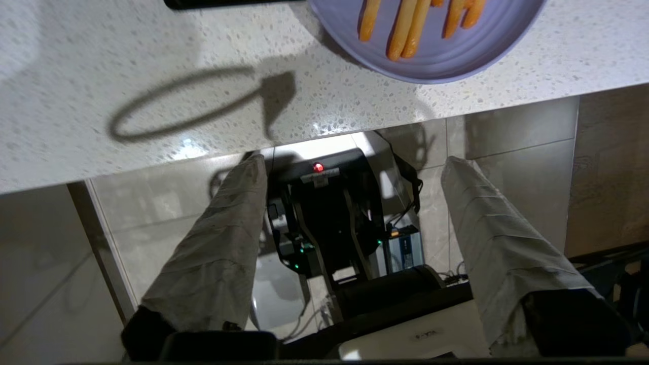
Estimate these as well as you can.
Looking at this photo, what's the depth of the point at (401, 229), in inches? 38.4 inches or so.
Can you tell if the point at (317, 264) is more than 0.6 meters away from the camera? Yes.
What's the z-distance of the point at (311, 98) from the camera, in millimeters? Around 251 millimeters.
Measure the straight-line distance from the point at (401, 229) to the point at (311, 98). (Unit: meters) Close to 0.787 meters.
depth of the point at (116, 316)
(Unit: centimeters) I'd say 103.3 centimeters.
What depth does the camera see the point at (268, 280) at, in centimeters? Looks like 94.6 centimeters.
